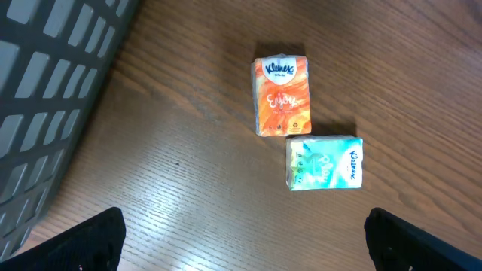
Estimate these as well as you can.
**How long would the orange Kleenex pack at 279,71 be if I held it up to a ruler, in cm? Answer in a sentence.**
Physically, the orange Kleenex pack at 279,71 is about 7.6 cm in length.

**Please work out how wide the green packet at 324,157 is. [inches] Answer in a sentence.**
The width of the green packet at 324,157 is 2.0 in.

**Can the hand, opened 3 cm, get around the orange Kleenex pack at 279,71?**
No

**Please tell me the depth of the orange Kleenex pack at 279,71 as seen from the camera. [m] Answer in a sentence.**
The camera is separated from the orange Kleenex pack at 279,71 by 0.229 m.

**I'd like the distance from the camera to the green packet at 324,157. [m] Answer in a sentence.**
Relative to the camera, the green packet at 324,157 sits at a depth of 0.237 m.

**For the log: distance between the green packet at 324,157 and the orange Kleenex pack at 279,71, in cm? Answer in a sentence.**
The green packet at 324,157 and the orange Kleenex pack at 279,71 are 9.4 cm apart.

